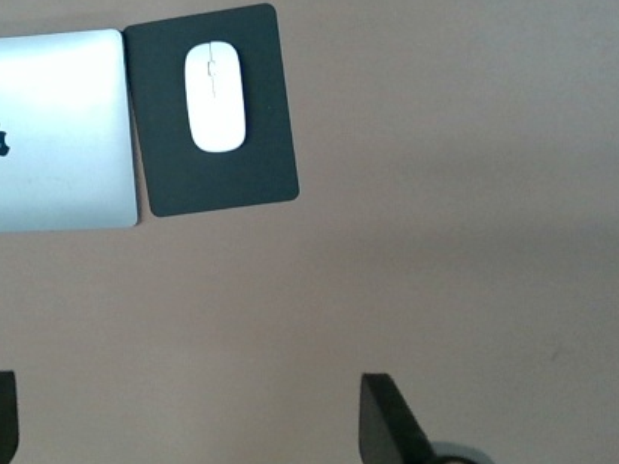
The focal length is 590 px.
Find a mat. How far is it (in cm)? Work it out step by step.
Pixel: (258, 169)
Edges: (197, 15), (223, 208)
Size in pixels = √((223 - 197)² + (208 - 15)²) = 195 px
Physical size ≈ 20.6 cm
Depth = focal length · physical size / size in pixels = 590 · 20.6 / 195 = 62.3 cm
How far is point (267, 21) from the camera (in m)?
0.605
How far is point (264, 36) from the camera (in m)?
0.608
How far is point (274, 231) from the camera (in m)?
0.637
